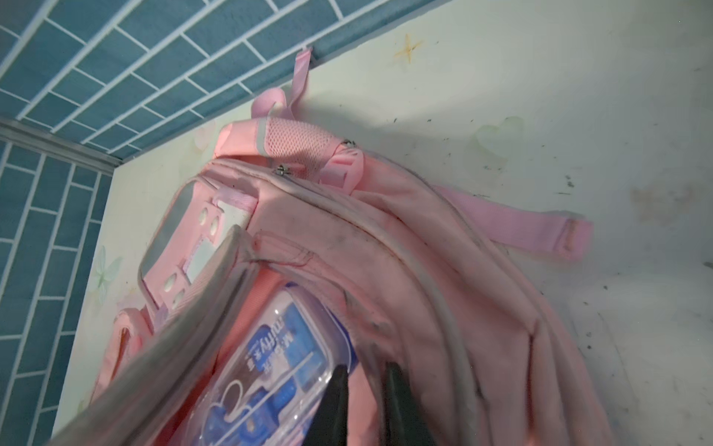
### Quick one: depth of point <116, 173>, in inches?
21.1 inches

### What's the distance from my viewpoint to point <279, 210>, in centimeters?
16.5 centimeters

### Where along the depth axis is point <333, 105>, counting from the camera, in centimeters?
29.0 centimeters

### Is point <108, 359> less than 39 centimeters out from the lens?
yes

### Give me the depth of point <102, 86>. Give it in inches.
15.3 inches

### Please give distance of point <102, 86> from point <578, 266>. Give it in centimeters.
63.3 centimeters

